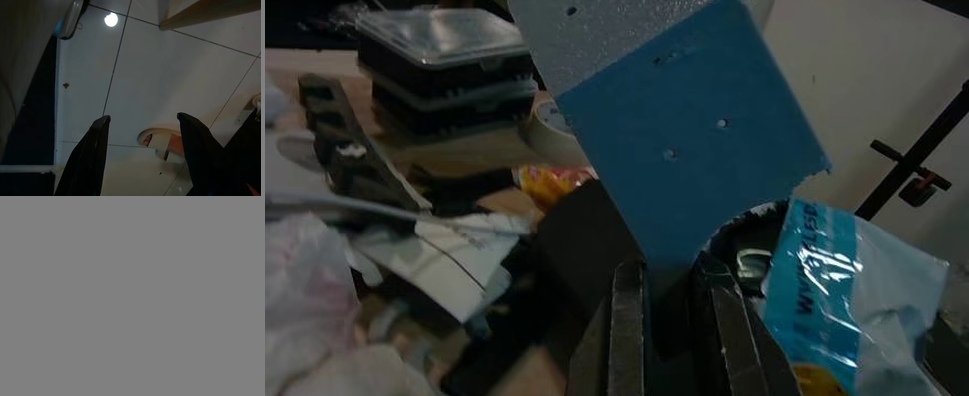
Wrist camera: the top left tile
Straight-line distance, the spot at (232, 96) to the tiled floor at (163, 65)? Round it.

38 centimeters

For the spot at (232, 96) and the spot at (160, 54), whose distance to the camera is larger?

the spot at (232, 96)

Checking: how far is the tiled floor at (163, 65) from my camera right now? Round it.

61 centimeters

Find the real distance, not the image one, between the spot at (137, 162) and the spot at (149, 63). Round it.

54 centimeters

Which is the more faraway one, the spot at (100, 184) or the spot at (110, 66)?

the spot at (110, 66)

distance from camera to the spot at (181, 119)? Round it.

11 centimeters

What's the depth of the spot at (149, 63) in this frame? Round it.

60 centimeters

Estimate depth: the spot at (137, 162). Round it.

87 centimeters

